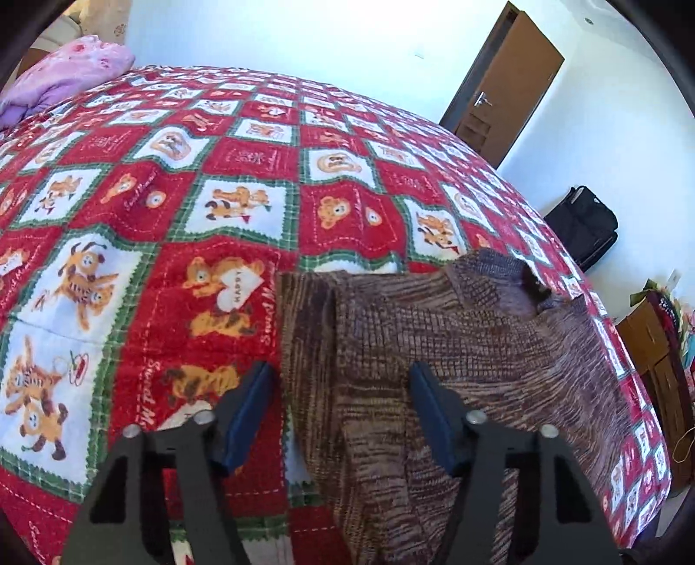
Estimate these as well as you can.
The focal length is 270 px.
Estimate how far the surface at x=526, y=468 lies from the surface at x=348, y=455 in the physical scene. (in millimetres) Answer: approximately 65 millimetres
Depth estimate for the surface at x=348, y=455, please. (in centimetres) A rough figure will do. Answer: approximately 9 centimetres
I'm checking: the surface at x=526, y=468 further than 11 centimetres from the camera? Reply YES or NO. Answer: NO
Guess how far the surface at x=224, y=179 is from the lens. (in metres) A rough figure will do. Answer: approximately 0.20 metres
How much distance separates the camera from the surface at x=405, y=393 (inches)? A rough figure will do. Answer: approximately 4 inches
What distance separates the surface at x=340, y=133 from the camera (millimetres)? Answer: approximately 353 millimetres
